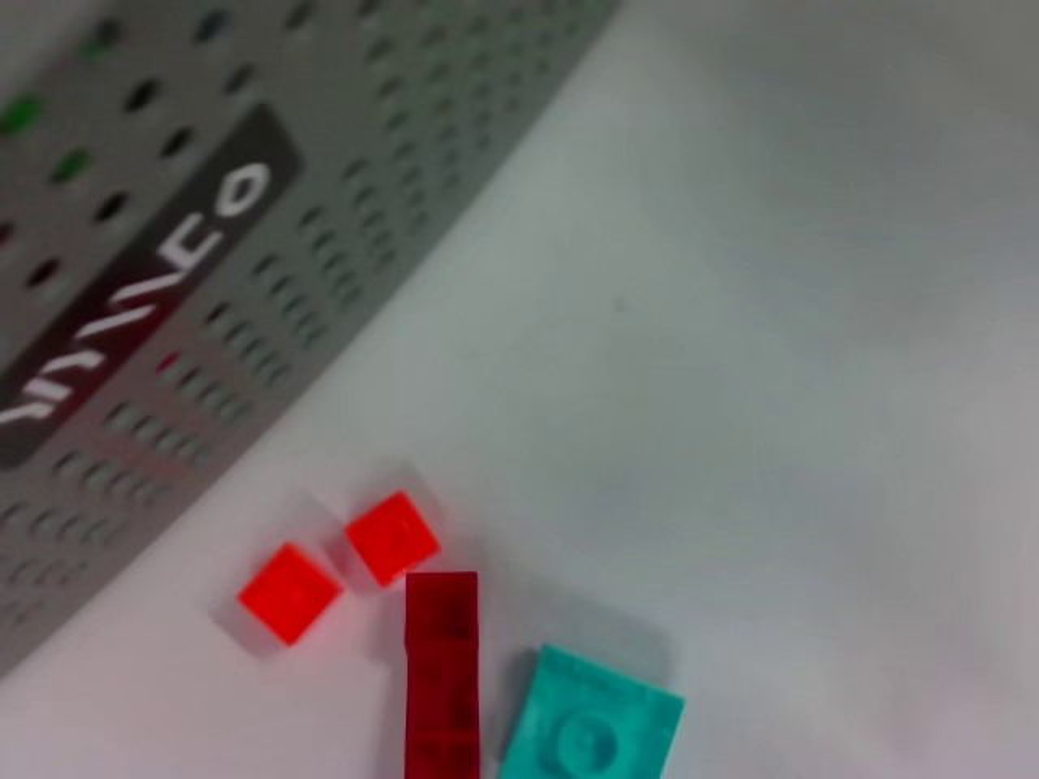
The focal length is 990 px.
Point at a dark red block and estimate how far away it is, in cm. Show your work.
Location: (440, 675)
Edge pixels: (406, 675), (478, 675)
Apparent size = 478 − 406 = 72 px
True size ≈ 1.5 cm
Depth = focal length × true size ÷ apparent size = 990 × 1.5 ÷ 72 = 20.6 cm
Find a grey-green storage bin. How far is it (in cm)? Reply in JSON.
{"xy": [375, 177], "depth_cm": 16.1}
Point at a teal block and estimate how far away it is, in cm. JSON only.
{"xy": [591, 737], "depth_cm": 20.6}
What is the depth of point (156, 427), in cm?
15.9
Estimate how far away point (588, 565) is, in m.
0.22
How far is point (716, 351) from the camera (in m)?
0.23
